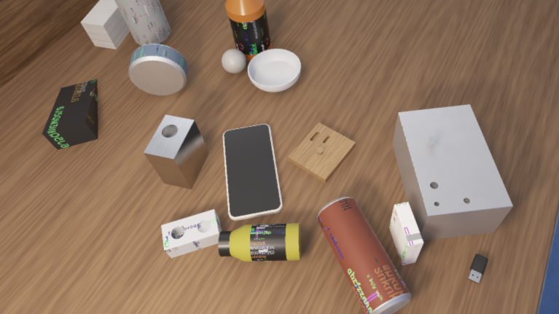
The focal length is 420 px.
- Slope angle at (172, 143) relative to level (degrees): 0
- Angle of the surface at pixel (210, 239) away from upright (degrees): 1
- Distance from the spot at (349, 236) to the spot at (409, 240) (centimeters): 7
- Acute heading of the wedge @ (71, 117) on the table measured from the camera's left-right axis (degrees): 75
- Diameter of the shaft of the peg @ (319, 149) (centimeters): 1
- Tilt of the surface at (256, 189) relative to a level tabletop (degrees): 0
